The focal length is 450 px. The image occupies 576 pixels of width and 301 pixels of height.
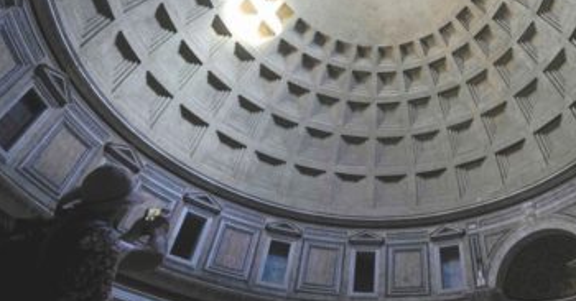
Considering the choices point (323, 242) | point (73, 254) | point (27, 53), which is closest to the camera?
point (73, 254)

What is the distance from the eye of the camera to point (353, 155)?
2522cm

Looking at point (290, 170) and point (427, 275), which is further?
point (290, 170)

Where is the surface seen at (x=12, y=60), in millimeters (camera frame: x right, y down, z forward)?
(-8844, -3069, 17220)

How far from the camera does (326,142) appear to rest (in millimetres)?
25522

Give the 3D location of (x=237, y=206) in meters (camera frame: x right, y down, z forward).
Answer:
(-2.10, 2.60, 22.45)

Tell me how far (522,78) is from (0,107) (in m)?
21.3

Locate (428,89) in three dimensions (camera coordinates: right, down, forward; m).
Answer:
(8.11, -3.47, 24.70)

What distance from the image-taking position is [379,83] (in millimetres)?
26016

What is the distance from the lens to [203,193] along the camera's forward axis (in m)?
21.9

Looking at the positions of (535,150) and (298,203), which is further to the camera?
(298,203)

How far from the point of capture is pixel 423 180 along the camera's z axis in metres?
23.5

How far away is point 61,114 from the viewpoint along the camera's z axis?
742 inches

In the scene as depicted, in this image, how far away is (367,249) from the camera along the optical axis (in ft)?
71.7

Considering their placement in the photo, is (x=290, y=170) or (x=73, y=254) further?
(x=290, y=170)

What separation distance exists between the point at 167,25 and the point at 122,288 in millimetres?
11799

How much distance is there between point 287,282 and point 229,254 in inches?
111

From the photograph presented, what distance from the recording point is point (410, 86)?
2542 centimetres

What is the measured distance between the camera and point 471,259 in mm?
19432

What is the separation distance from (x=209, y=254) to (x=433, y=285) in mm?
9904

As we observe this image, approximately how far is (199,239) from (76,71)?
8.25 metres

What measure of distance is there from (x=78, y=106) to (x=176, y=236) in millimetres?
6413

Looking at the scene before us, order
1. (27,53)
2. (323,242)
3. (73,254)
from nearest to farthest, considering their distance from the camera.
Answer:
(73,254) < (27,53) < (323,242)
